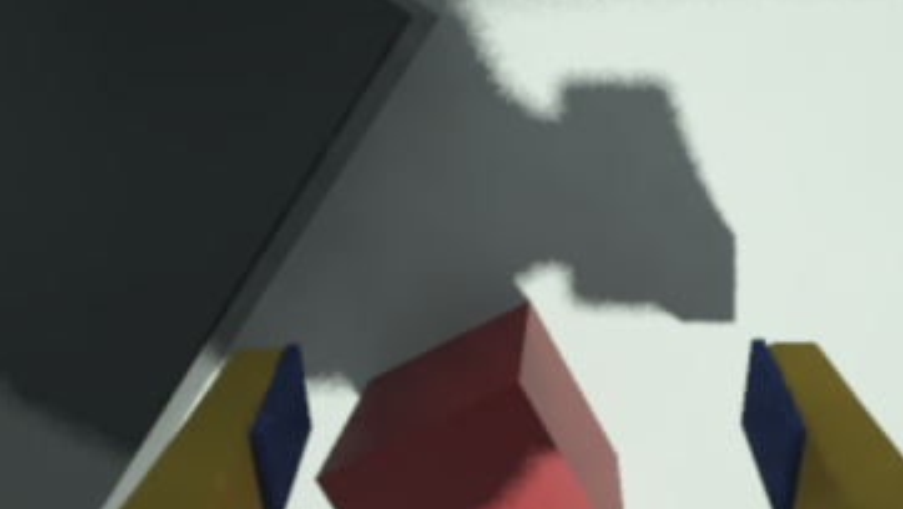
Question: pointing line of jaws within 0.01 m of the point at (520,158)
Answer: no

Question: pointing line of jaws within 0.0082 m of the point at (417,330)
Answer: no

Question: By how much, and which way, is the cube at pixel (480,485) off to the side of the gripper? Answer in m.
Answer: Maybe 0.006 m left.

Question: What distance along the pointing axis separates the jaws from the point at (417,330)? Answer in m.
Answer: I'd say 0.023 m.

